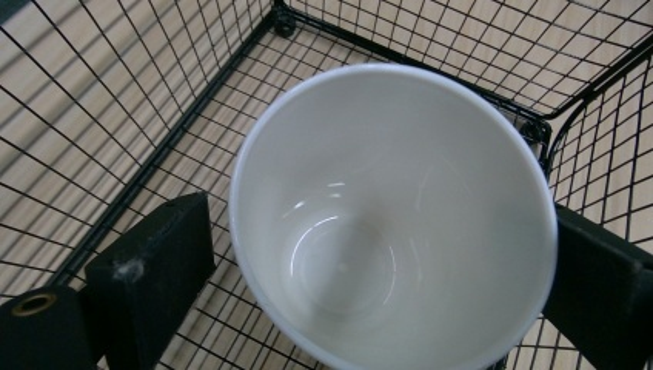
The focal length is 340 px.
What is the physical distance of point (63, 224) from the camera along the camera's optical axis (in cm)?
17.3

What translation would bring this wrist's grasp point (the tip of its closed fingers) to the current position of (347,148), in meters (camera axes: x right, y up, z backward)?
(-0.002, 0.020, -0.005)

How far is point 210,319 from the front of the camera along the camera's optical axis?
0.529 feet

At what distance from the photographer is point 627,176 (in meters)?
0.21

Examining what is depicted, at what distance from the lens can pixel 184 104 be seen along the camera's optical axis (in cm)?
20.0

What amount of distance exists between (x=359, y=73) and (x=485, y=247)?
5.9 centimetres

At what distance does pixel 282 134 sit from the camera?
89mm

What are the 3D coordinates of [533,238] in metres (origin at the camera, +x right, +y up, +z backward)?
(0.045, -0.012, -0.073)

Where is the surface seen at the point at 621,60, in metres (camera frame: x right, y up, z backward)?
(0.145, 0.061, -0.163)

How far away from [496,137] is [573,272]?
0.04 meters

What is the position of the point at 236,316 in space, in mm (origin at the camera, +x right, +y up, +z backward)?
(-44, -64, -162)

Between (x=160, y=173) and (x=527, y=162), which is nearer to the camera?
(x=527, y=162)

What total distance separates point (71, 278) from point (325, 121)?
0.15 m

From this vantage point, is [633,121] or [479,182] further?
[633,121]

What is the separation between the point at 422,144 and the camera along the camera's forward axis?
0.11m

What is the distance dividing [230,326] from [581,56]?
0.30 metres

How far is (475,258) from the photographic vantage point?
97mm

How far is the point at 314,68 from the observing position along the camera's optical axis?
0.22m

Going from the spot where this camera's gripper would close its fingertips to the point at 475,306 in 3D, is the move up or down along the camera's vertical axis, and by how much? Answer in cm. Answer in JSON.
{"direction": "down", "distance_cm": 2.4}

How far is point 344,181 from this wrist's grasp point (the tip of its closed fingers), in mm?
29

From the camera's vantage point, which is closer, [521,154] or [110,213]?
[521,154]

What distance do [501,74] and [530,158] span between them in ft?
0.63

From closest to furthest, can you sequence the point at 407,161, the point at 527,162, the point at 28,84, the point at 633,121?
the point at 527,162 → the point at 407,161 → the point at 28,84 → the point at 633,121

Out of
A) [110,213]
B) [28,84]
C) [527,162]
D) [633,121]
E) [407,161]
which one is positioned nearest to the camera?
[527,162]

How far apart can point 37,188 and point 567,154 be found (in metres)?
0.32

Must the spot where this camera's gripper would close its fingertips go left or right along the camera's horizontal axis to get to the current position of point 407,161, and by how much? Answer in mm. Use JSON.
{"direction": "right", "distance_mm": 19}

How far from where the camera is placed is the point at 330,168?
0.426 ft
